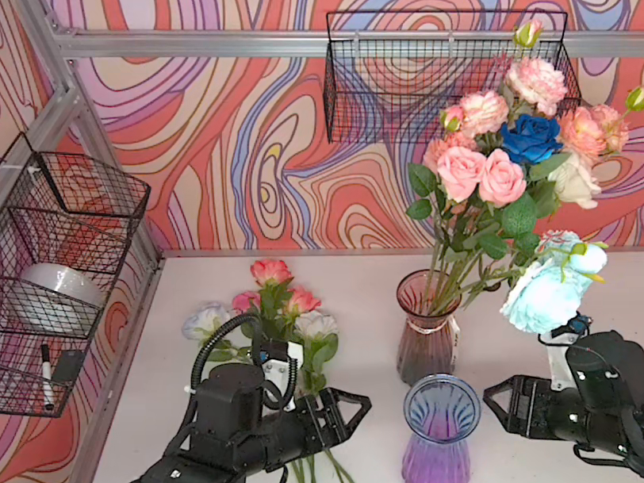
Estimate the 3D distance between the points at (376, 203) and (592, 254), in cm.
74.2
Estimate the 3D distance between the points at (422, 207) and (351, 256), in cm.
51.7
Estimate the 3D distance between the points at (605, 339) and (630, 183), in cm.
72.5
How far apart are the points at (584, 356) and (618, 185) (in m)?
0.738
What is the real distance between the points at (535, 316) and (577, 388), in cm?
8.9
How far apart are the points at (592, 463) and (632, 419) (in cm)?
10.2
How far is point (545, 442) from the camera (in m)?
0.641
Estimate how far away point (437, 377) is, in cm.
78.4
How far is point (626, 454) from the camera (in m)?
0.559
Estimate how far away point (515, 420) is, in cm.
64.4
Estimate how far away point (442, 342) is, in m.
0.944
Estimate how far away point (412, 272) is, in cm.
90.8
